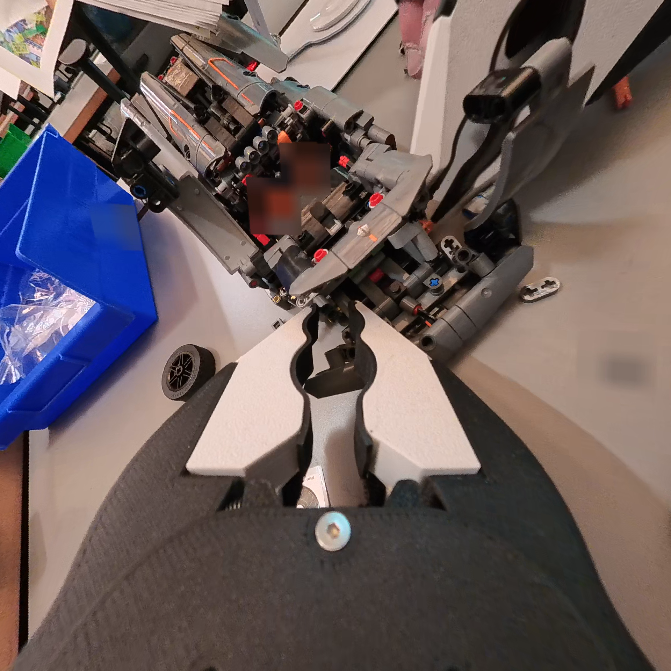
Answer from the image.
<question>What is the depth value of the bin at pixel (77,231)? Measure in metres. No need to be exact.</question>
<answer>0.25 m</answer>
<question>Is point (635,631) more remote from the camera than the loose wheel at pixel (188,372)? (Y/N)</question>
<answer>N</answer>
<question>Give me the direct distance from the loose wheel at pixel (188,372) to the bin at pixel (77,231). Measure in metres. No need to be exact.</question>
<answer>0.17 m</answer>
<question>the camera and point (594,41) more than 0.19 m apart? (Y/N)</question>
<answer>N</answer>
<question>Tell which is farther away: point (50,419) or point (516,59).</question>
<answer>Point (50,419)</answer>
<question>Along the viewing direction, how far away is point (105,427)? Measure in metres. No need to be exact.</question>
<answer>0.26 m</answer>
